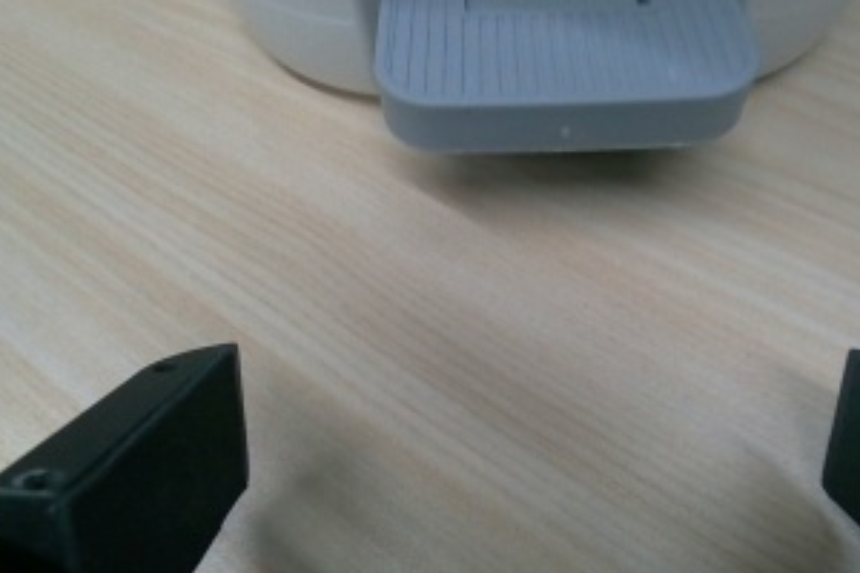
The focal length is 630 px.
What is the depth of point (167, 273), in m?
0.126
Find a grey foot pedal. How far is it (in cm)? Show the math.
Pixel: (534, 64)
Edge pixels: (376, 64), (755, 64)
Apparent span = 755 - 376 = 379 px
Real span ≈ 6.5 cm
Distance from the camera = focal length * real span / apparent span = 630 * 6.5 / 379 = 10.8 cm
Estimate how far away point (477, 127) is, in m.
0.106
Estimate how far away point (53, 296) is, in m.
0.124
